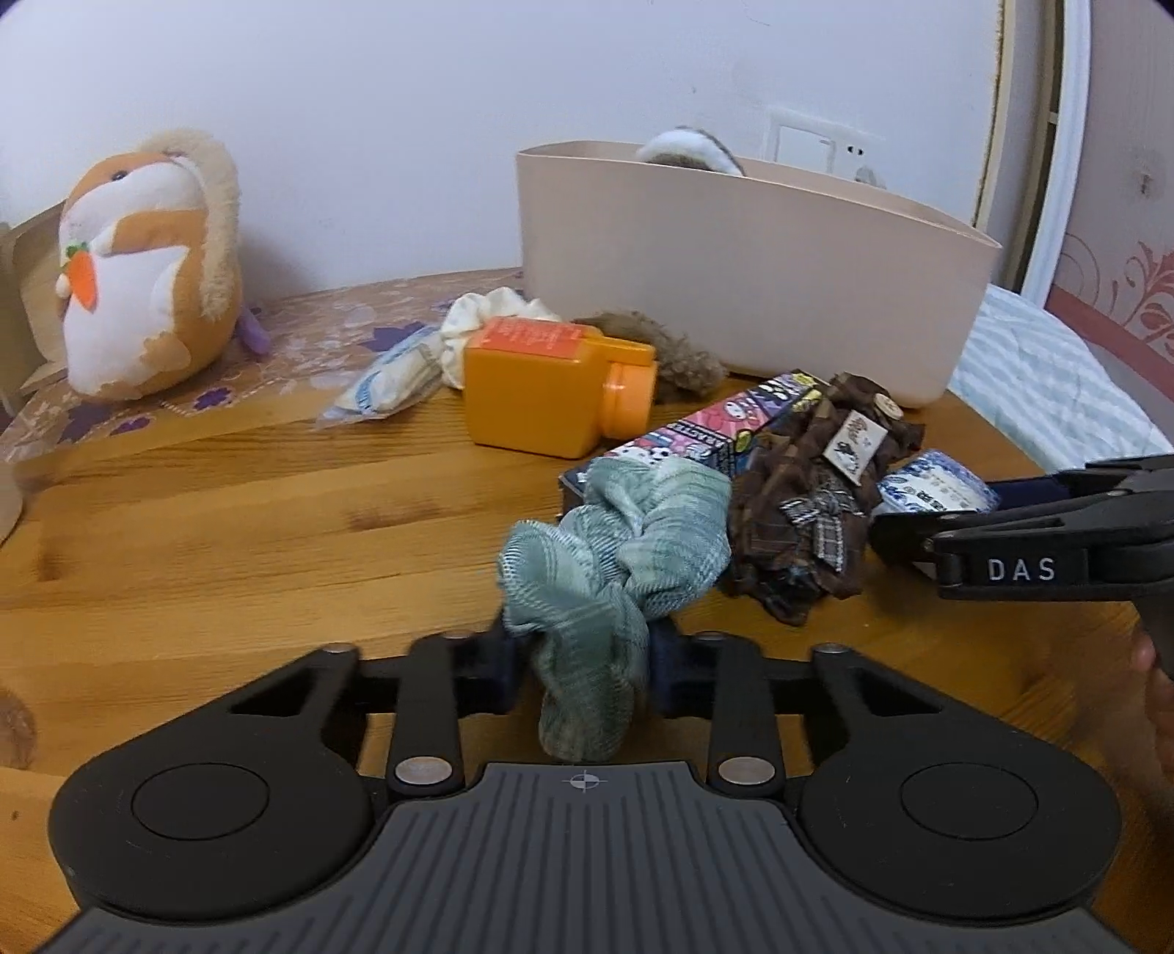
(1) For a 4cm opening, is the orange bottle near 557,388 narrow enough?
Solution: no
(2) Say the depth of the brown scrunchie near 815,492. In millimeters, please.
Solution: Estimated at 174mm.
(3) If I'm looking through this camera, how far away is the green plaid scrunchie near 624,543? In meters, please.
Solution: Around 0.132m.
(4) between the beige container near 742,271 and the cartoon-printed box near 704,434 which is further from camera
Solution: The more distant is the beige container.
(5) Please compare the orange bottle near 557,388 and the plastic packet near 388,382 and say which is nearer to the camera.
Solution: That would be the orange bottle.
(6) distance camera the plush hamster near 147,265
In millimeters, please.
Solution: That's 218mm.
